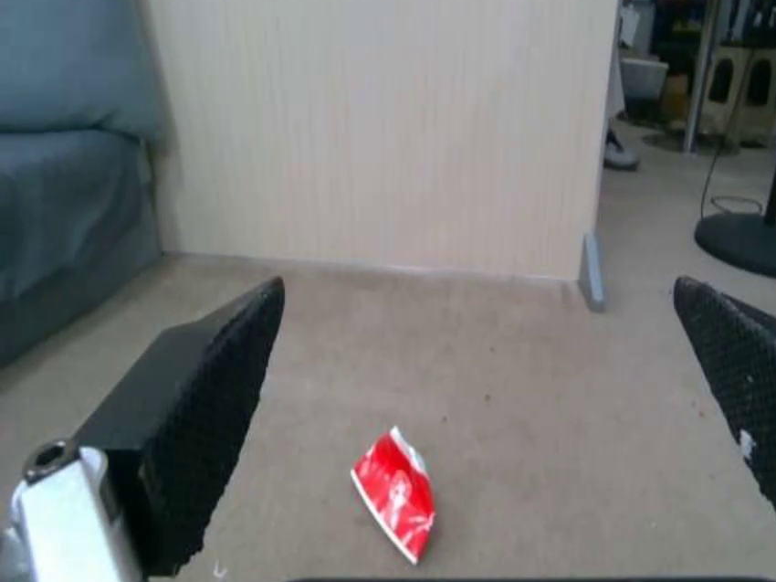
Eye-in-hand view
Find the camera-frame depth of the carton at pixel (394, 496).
About 0.604 m.

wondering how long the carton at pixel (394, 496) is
About 0.134 m.

